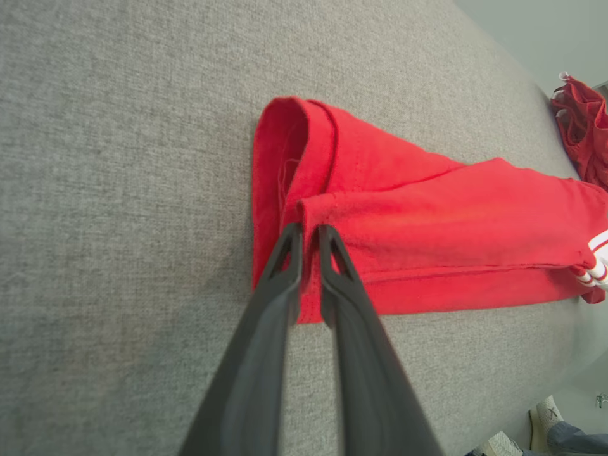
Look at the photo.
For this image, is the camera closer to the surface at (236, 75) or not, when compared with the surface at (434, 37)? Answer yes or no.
Yes.
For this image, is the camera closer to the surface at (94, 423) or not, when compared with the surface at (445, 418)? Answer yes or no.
Yes.
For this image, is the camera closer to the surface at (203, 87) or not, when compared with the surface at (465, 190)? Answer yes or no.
Yes.
